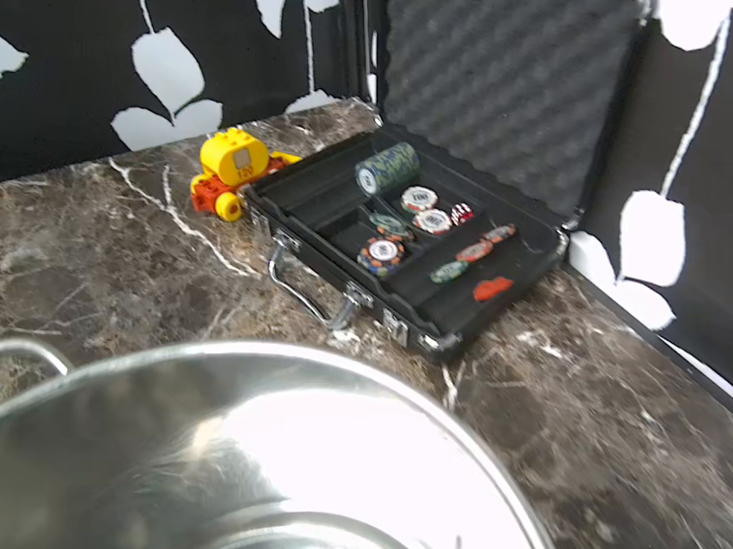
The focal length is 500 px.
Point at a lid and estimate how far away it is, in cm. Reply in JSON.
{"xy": [511, 33], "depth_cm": 47.5}
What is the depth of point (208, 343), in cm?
22.4
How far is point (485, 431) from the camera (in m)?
0.403
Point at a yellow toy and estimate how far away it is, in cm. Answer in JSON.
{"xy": [237, 160], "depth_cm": 53.5}
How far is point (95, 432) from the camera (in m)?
0.227
